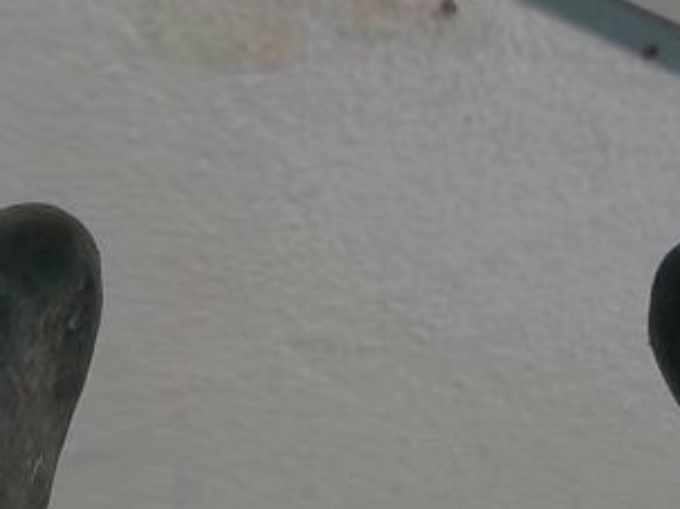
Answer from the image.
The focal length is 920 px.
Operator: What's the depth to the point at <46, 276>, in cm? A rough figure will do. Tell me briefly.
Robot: 8 cm from the camera.
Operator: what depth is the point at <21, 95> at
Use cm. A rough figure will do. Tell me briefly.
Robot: Roughly 19 cm.
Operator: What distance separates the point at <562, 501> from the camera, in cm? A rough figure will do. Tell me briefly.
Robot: Maybe 29 cm.
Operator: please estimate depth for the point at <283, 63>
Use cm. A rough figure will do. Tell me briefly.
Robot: The depth is 19 cm.
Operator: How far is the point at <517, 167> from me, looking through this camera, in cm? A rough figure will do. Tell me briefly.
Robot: 21 cm or so.
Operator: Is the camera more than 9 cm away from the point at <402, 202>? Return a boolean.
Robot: True
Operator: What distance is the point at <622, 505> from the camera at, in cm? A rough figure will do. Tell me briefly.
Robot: About 29 cm.
